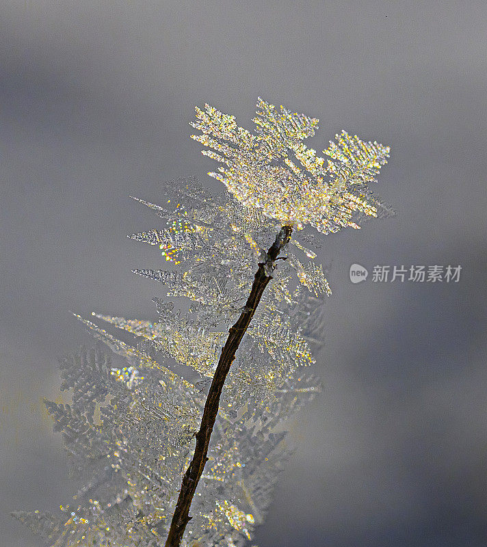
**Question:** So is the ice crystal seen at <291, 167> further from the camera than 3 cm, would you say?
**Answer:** yes

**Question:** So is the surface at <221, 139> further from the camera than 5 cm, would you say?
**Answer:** yes

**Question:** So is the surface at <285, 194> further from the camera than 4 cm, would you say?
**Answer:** yes

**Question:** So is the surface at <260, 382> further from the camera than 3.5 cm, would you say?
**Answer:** yes

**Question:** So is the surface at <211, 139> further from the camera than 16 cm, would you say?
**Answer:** no

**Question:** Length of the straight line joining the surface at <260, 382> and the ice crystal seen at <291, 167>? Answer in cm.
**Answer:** 2.2

